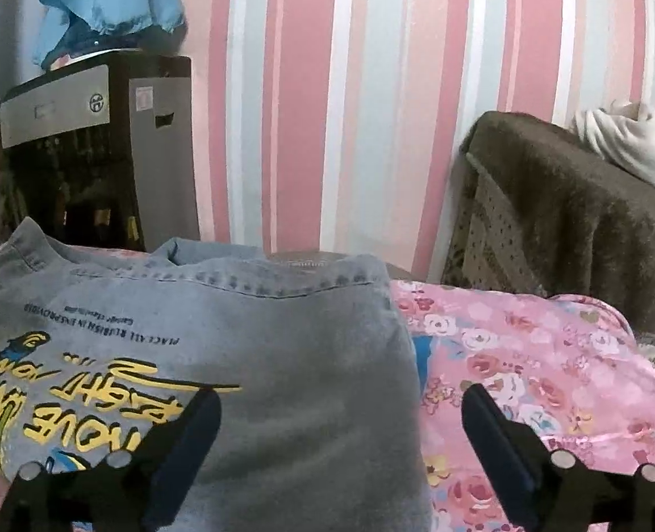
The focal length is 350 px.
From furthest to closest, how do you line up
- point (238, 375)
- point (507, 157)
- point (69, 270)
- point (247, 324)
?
1. point (507, 157)
2. point (69, 270)
3. point (247, 324)
4. point (238, 375)

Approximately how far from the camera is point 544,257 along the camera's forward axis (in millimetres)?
391

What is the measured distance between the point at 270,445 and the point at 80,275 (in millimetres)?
249

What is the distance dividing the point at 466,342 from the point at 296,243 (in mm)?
651

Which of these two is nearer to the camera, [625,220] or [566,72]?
[625,220]

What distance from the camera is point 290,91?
71.5cm

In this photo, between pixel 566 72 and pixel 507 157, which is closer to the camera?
pixel 507 157

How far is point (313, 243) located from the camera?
2.931ft

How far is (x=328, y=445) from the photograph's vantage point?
16.7 centimetres

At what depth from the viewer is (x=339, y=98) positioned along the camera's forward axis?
28.03 inches

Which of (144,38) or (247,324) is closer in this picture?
(247,324)

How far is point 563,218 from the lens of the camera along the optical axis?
1.178 feet

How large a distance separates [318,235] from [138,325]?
2.210 feet

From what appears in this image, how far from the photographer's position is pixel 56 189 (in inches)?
21.39

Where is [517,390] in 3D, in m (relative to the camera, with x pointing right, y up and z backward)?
(0.152, -0.097, -0.236)

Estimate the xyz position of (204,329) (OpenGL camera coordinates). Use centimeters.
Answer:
(-8.8, -4.4, -23.7)

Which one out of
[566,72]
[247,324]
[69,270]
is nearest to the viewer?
[247,324]

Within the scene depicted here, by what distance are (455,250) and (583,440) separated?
26.18 inches

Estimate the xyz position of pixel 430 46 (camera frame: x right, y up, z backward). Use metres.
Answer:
(0.217, 0.481, -0.628)

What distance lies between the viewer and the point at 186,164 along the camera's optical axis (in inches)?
30.71

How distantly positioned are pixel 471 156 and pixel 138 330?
0.634m

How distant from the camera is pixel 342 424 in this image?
17.9cm

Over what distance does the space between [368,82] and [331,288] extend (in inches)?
23.32
